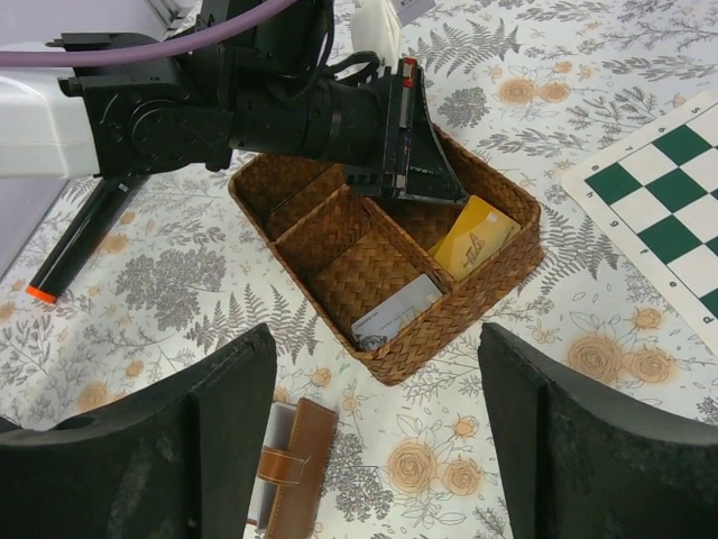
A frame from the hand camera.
Taking depth into account, the spot at pixel <569, 339> and the spot at pixel <146, 268> are 48 centimeters apart.
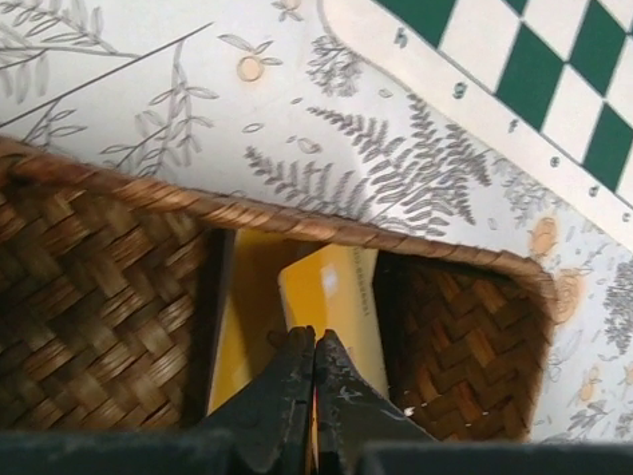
Taking depth into account, the spot at pixel <351, 58> and the spot at pixel <431, 285> are 9 centimeters apart.
